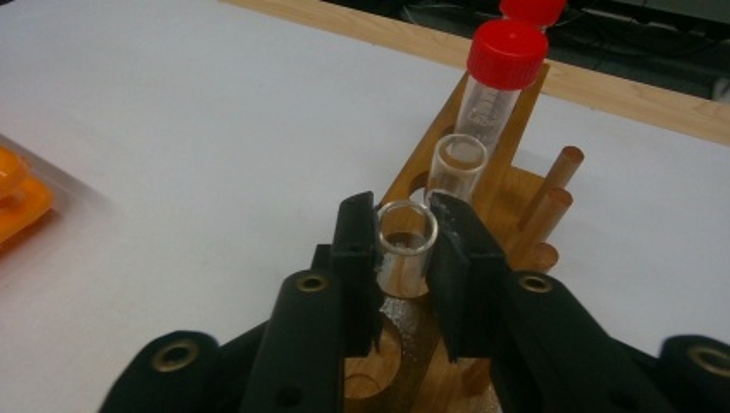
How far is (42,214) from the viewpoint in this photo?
0.215 metres

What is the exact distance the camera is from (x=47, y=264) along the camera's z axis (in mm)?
208

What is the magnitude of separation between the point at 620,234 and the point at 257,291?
21.2 centimetres

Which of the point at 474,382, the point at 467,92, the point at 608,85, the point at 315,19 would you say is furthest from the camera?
the point at 315,19

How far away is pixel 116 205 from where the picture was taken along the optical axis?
235 millimetres

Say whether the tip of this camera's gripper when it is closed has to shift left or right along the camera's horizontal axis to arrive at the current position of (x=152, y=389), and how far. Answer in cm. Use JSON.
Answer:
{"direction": "left", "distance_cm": 3.7}

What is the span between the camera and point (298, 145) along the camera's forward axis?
0.270m

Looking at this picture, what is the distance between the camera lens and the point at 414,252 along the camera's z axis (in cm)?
8.1

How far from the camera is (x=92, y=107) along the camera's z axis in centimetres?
29.8

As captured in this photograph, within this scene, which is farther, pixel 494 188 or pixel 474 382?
pixel 474 382

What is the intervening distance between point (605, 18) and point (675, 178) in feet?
6.336

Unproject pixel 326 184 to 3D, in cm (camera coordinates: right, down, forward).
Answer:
(-2.5, -1.4, 24.6)

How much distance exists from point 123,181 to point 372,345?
238 mm

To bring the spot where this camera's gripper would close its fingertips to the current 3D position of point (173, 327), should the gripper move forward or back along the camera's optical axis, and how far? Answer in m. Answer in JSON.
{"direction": "forward", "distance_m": 0.073}

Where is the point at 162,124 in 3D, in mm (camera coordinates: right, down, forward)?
(-154, -62, 285)

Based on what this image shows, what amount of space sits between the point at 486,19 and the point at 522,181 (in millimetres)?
1800

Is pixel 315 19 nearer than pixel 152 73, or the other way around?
pixel 152 73

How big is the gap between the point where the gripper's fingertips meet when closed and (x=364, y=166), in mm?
149

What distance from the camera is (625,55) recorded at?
5.046 ft

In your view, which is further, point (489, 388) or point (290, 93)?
point (290, 93)

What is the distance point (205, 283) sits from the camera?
7.91 inches

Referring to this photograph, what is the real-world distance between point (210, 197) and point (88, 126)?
0.438 feet

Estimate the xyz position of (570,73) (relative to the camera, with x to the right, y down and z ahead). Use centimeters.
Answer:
(20.4, -13.1, 36.7)

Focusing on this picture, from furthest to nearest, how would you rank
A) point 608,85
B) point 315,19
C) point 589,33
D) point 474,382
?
1. point 589,33
2. point 315,19
3. point 608,85
4. point 474,382

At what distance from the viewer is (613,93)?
345 mm

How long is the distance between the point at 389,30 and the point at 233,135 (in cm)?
23.9

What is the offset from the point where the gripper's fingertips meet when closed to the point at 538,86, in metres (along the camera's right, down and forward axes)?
(0.071, -0.061, 0.059)
